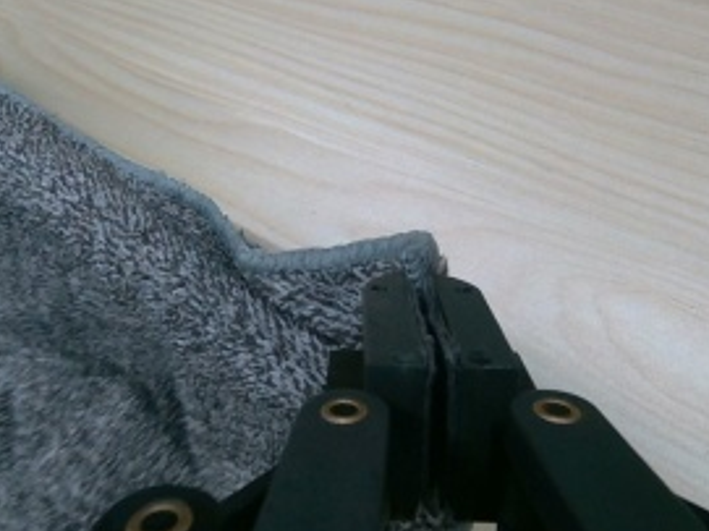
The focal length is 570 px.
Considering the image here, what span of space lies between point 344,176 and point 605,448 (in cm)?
16.7

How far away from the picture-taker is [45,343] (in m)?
0.193

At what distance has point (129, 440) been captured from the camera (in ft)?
0.564

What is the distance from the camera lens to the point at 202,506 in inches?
2.35

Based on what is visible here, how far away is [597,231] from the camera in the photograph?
0.631ft

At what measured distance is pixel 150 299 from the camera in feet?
0.600

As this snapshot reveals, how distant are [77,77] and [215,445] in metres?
0.194

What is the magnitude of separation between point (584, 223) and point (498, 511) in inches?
5.51

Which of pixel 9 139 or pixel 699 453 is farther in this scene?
pixel 9 139

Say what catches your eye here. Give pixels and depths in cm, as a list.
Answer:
- towel [11, 333]: 19.6 cm

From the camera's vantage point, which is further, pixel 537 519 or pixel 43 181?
pixel 43 181

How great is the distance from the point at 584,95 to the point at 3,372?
0.233 metres

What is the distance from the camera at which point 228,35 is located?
0.269 meters

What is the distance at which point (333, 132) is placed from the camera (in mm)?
230

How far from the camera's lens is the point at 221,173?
0.227 metres

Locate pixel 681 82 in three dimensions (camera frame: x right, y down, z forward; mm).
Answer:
(128, -71, 219)

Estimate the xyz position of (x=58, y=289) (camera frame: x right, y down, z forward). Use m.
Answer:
(-0.102, 0.008, 0.199)
